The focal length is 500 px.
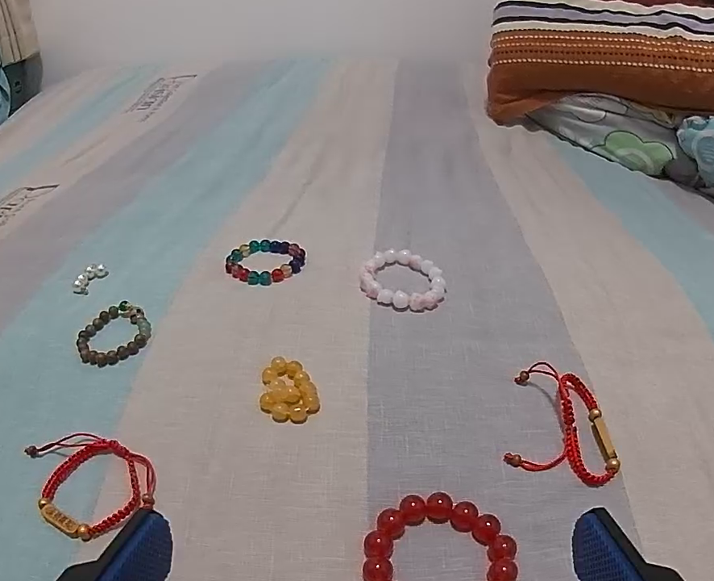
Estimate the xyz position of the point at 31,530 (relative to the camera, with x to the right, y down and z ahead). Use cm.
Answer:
(-18.2, 12.1, 20.6)

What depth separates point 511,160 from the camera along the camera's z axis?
0.706 metres

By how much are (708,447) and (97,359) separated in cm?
41.8

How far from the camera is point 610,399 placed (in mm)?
290

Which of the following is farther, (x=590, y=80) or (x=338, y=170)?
(x=590, y=80)

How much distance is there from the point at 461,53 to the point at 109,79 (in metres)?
0.913

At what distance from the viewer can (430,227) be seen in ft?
1.594

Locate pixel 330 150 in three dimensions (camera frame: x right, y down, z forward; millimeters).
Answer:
(-38, -203, 700)

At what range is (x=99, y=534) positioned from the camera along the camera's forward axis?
0.209 meters

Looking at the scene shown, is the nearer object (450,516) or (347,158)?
(450,516)

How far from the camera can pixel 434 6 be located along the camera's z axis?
1.102 metres

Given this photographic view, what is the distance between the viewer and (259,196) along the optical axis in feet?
1.808

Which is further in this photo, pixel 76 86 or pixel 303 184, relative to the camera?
pixel 76 86

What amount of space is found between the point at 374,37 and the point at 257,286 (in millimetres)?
1015

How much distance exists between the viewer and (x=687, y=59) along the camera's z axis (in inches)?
24.01

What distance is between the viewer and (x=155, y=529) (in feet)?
0.314

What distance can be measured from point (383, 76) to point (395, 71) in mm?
52
